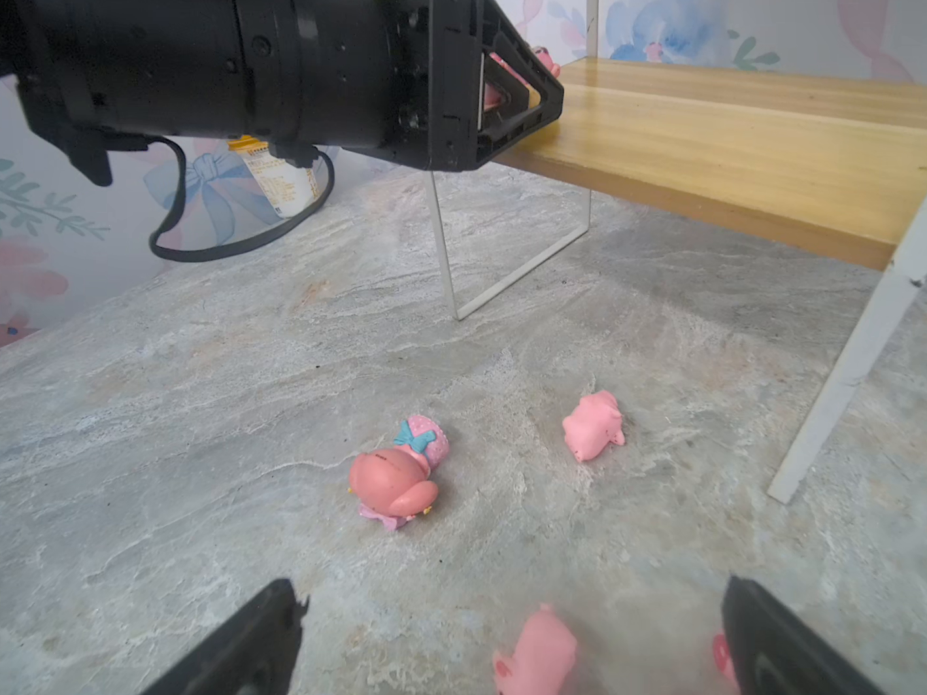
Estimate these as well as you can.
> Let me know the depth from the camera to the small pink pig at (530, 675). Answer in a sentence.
The small pink pig at (530, 675) is at a depth of 188 millimeters.
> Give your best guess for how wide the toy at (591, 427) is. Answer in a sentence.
A gripper closing on the toy at (591, 427) needs an opening of about 39 millimeters.
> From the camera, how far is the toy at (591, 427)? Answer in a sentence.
The toy at (591, 427) lies at roughly 280 millimeters from the camera.
